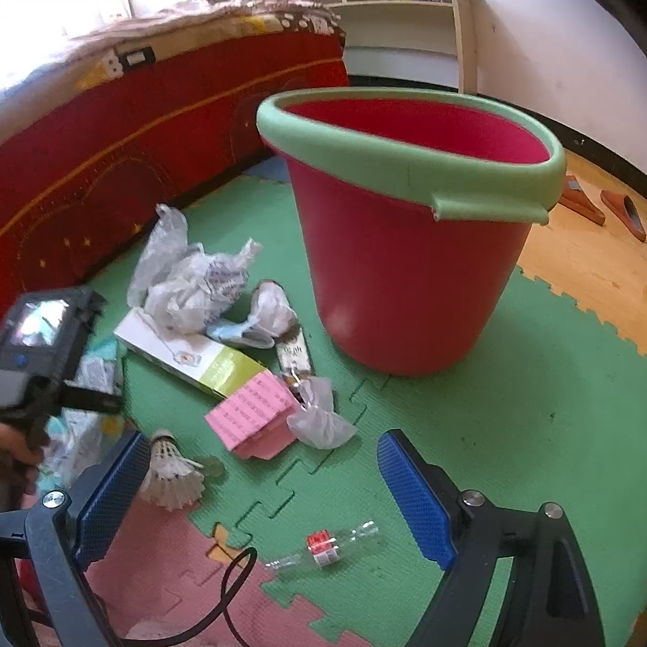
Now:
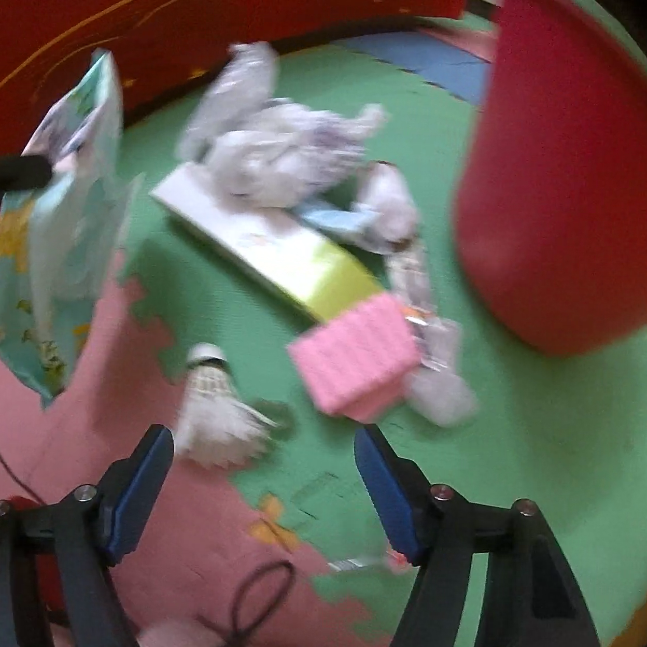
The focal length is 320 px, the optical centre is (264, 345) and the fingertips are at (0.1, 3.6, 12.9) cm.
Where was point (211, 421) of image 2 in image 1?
[169, 477]
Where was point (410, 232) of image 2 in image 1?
[289, 326]
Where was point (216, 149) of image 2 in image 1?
[151, 297]
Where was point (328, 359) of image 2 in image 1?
[230, 420]
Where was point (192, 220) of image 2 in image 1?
[142, 349]
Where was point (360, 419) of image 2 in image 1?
[268, 457]
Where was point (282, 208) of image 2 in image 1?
[198, 331]
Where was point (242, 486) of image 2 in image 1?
[197, 521]
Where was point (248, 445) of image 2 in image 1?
[195, 491]
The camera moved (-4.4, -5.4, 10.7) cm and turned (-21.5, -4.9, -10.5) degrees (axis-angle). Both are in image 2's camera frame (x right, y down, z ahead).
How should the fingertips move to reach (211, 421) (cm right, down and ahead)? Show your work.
Same point in image 1: (169, 477)
Lens distortion: too large to triangulate
Estimated depth ≈ 18.0 cm
Right of the camera ≈ -3.1 cm
Down from the camera ≈ 4.4 cm
Offset = (right, down, depth) - fingertips = (-3.1, 4.4, 18.0) - (0.1, 3.6, 12.9) = (-3.2, 0.8, 5.1) cm
Between the fingers? no
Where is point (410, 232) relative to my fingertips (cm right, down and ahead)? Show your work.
Same point in image 1: (289, 326)
Lens distortion: too large to triangulate
Estimated depth ≈ 23.0 cm
Right of the camera ≈ 11.9 cm
Down from the camera ≈ -9.2 cm
Offset = (right, down, depth) - fingertips = (11.9, -9.2, 23.0) - (0.1, 3.6, 12.9) = (11.8, -12.8, 10.1) cm
Between the fingers? no
